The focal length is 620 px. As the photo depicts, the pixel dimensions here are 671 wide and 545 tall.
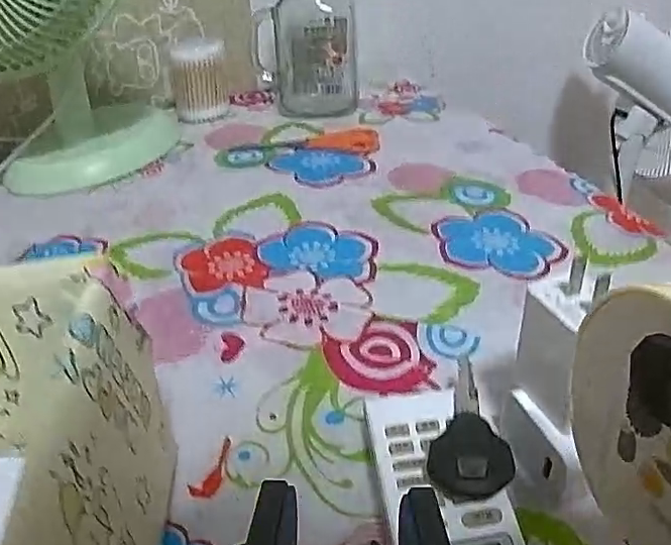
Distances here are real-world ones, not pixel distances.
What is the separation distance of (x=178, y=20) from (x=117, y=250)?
33.7 cm

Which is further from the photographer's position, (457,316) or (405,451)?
(457,316)

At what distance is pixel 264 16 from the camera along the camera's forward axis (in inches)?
25.27

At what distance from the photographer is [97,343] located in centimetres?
16.7

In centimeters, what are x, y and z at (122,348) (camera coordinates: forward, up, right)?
(18.8, -2.3, -6.8)

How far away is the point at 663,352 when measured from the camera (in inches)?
4.68

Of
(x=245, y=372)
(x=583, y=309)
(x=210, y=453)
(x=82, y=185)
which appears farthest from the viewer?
(x=82, y=185)

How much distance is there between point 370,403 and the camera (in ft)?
0.793

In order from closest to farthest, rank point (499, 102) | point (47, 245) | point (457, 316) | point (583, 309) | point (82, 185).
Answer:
point (583, 309)
point (457, 316)
point (47, 245)
point (82, 185)
point (499, 102)

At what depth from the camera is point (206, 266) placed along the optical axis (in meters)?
0.366

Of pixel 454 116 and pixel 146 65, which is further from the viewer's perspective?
pixel 146 65

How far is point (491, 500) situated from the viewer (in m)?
0.198

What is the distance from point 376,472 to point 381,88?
510 millimetres

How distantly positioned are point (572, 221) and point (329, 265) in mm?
170

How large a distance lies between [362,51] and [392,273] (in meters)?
0.441

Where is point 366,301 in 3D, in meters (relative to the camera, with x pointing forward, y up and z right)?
(0.330, -0.015, 0.017)

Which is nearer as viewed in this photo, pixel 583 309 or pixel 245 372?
pixel 583 309

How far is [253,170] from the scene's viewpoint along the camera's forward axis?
1.583ft

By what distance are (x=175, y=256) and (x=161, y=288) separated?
37 millimetres

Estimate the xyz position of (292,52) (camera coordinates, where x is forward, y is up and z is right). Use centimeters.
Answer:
(54.6, 20.3, -4.0)

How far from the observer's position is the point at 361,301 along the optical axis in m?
0.330

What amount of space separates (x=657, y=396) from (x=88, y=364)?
0.465 feet

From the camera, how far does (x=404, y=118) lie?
0.566 metres
